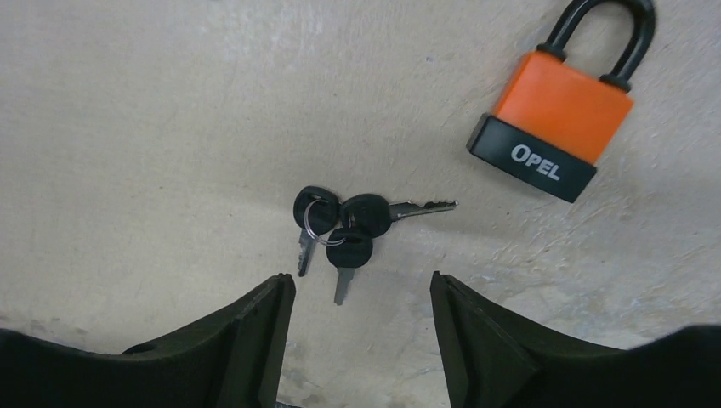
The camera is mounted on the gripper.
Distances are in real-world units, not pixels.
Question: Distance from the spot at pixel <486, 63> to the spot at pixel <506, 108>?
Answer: Approximately 1.0 inches.

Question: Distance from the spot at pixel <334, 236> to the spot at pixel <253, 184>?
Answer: Approximately 1.9 inches.

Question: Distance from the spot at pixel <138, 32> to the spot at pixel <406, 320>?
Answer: Approximately 7.6 inches.

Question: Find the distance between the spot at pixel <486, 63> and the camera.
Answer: Approximately 5.7 inches.

